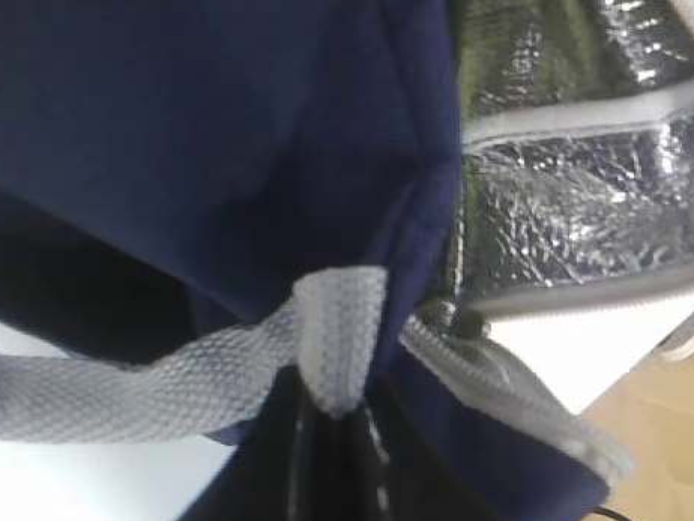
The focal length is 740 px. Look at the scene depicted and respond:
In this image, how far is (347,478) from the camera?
0.322ft

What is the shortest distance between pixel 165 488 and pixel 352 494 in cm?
19.9

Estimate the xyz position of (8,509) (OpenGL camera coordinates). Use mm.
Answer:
(-113, -83, -249)

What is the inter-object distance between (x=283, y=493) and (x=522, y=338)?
0.935ft

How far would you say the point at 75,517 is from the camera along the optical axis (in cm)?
26.0

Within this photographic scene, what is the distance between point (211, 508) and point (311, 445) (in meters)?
0.020

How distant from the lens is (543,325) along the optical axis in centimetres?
35.8

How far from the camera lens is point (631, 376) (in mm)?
1520

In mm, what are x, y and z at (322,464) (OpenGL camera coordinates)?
(-3, -27, -98)

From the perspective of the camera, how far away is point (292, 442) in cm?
9.2

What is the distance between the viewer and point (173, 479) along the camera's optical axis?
10.86 inches

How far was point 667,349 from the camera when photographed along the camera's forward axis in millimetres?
1534

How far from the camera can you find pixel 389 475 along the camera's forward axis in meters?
0.086

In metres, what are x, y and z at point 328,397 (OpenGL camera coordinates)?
(-0.003, -0.019, -0.102)

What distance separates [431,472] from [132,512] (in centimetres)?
21.3

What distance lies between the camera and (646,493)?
153.5 cm
